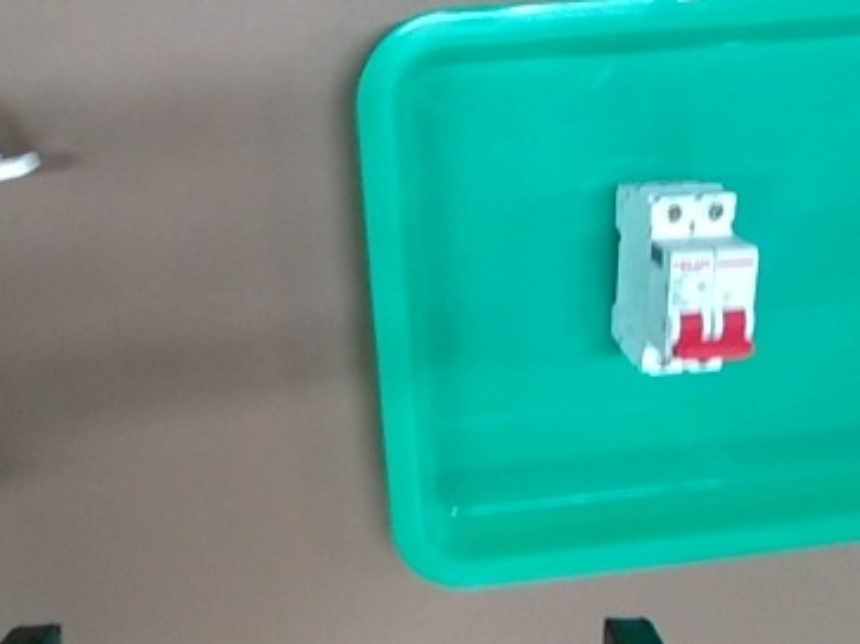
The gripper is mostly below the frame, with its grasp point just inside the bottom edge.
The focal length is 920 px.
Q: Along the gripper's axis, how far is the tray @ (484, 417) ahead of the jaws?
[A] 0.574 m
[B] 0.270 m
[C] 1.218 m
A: B
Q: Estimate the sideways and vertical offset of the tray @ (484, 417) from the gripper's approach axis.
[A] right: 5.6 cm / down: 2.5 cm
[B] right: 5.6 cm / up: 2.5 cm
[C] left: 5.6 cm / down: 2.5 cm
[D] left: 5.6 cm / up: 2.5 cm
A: A
